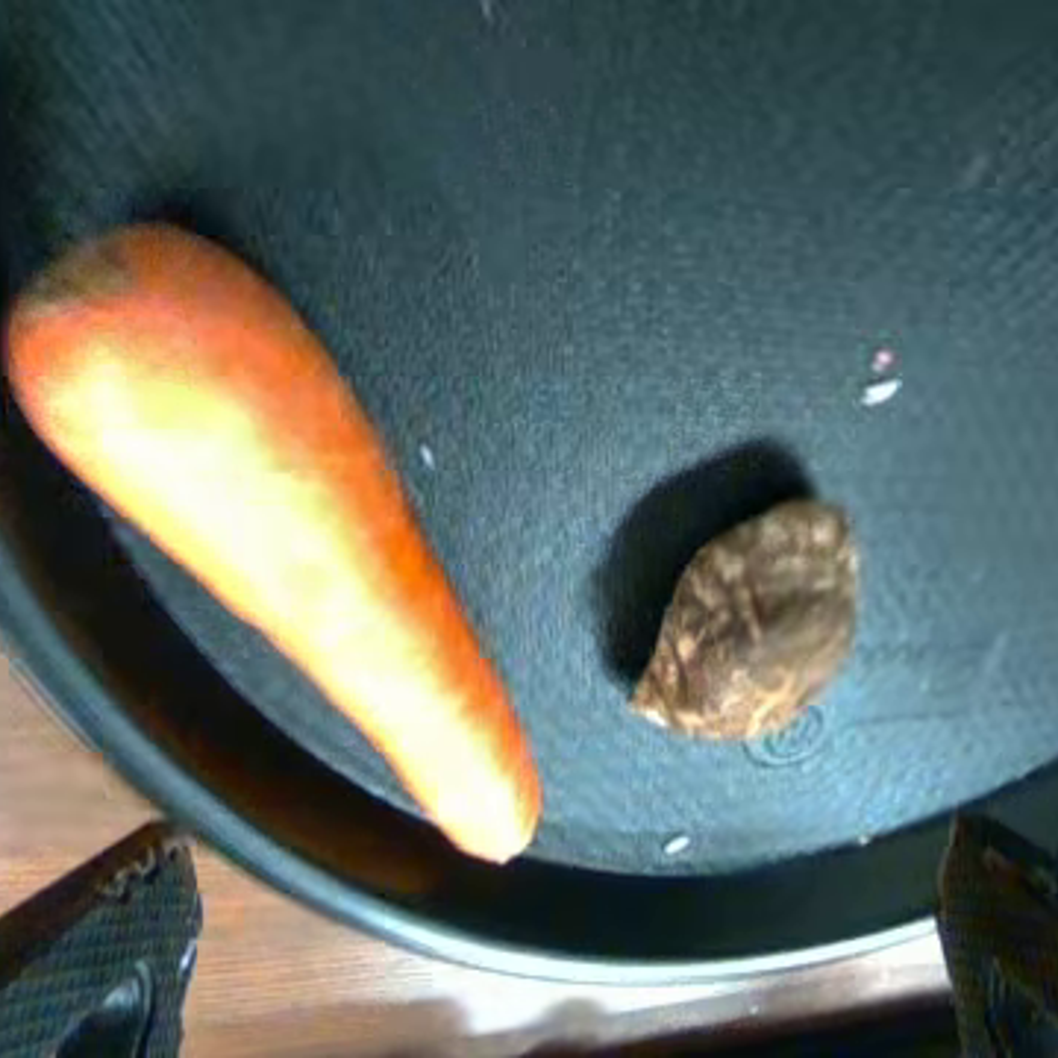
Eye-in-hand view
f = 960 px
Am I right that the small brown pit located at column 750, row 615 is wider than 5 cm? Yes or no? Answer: No.
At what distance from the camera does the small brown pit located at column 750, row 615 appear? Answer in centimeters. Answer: 17.3 cm.
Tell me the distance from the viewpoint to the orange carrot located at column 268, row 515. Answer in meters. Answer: 0.122 m.
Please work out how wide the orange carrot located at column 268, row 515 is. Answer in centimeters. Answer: 3.0 cm.
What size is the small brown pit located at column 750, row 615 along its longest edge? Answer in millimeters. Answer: 48 mm.
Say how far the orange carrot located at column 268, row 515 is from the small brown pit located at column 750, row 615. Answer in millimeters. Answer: 89 mm.
